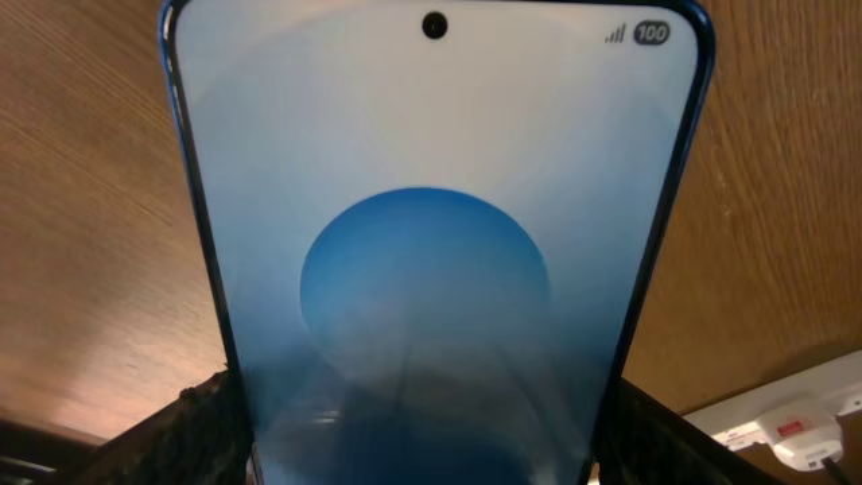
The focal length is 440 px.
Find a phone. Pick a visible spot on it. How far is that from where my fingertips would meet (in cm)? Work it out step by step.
Where the fingertips would meet: pixel (427, 398), depth ≈ 9.5 cm
Phone: pixel (435, 143), depth ≈ 6.5 cm
Forward = object depth - fingertip depth = 6.5 - 9.5 = -3.0 cm
Right of the fingertips ≈ 0.2 cm
Down from the fingertips ≈ -4.9 cm
Distance = sqrt(forward^2 + right^2 + down^2) = sqrt((-3.0)^2 + 0.2^2 + (-4.9)^2) = 5.7 cm
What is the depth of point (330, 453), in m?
0.094
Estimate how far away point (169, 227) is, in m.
0.224
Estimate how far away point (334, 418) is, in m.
0.090
